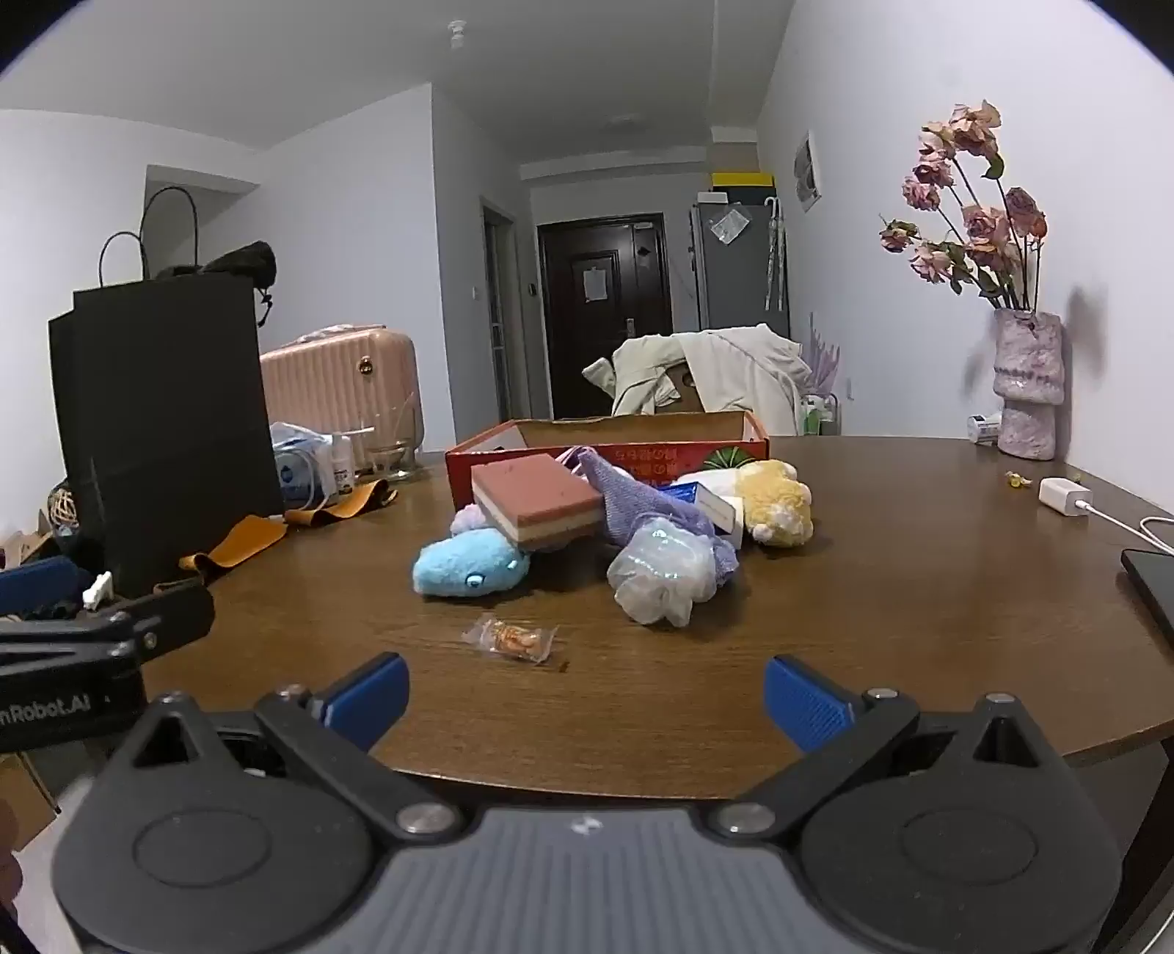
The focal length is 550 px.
- Which direction, left or right, would you tug the pink vase to get it nearer the middle of the image?
[1] right
[2] left
- [2] left
- If I add a logo on one half, which half keeps it off the pink vase, left or right?
[1] left
[2] right
- [1] left
